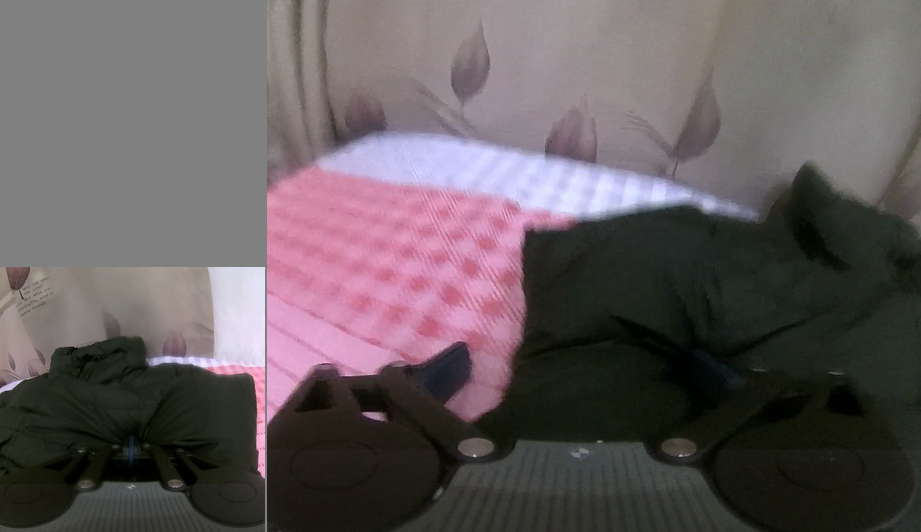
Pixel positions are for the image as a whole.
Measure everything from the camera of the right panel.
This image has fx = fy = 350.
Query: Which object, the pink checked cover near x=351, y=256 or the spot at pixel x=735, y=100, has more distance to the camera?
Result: the spot at pixel x=735, y=100
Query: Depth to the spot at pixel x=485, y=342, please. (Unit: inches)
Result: 6.3 in
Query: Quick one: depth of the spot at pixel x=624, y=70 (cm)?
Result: 28.3 cm
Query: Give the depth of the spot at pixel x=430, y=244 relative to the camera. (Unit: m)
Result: 0.209 m
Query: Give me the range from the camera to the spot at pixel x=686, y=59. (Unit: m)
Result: 0.259 m
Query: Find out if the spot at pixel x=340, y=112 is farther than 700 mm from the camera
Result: no
